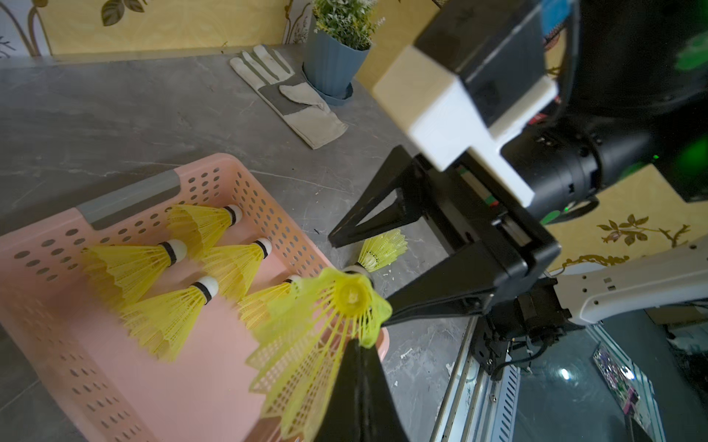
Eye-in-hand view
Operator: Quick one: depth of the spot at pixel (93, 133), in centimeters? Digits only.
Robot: 31.8
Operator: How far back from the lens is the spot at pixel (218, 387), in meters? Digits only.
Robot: 0.259
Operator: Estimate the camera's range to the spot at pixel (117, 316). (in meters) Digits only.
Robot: 0.248
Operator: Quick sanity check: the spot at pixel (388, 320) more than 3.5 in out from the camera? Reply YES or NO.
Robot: YES
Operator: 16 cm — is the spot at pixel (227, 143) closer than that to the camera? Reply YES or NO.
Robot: NO
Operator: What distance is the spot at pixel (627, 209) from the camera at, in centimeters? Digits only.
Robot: 55.4
